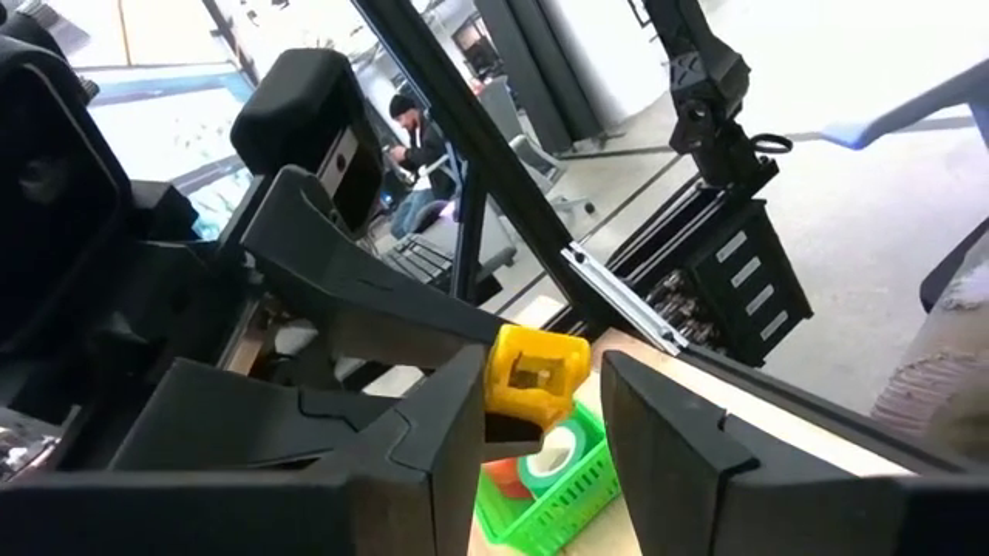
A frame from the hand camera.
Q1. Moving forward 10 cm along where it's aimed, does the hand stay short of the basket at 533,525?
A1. yes

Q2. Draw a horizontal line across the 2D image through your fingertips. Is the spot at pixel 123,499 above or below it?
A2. below

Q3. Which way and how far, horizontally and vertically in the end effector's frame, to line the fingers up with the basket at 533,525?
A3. right by 1.4 cm and down by 22.8 cm

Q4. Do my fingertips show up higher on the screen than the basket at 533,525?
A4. yes

